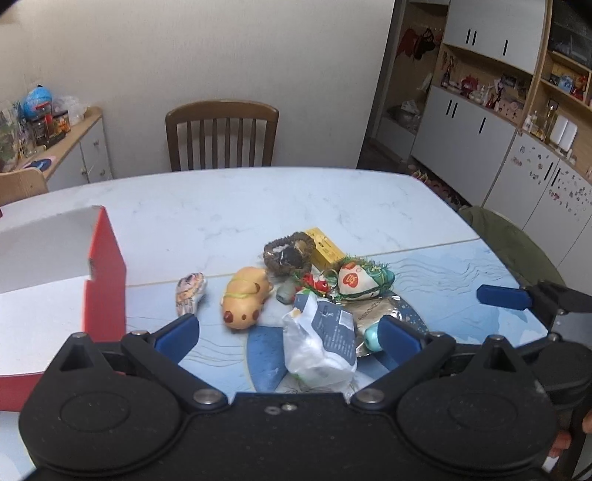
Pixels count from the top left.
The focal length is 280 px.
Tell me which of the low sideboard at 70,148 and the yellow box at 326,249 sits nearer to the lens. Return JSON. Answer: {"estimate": "yellow box"}
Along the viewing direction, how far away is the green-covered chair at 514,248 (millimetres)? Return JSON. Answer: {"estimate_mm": 532}
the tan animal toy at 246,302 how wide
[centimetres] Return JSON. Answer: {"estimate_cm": 4.7}
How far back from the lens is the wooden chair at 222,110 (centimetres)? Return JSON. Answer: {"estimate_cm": 94.5}
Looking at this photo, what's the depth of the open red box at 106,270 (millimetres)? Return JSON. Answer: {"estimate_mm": 253}
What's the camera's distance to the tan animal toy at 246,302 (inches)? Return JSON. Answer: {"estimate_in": 11.5}
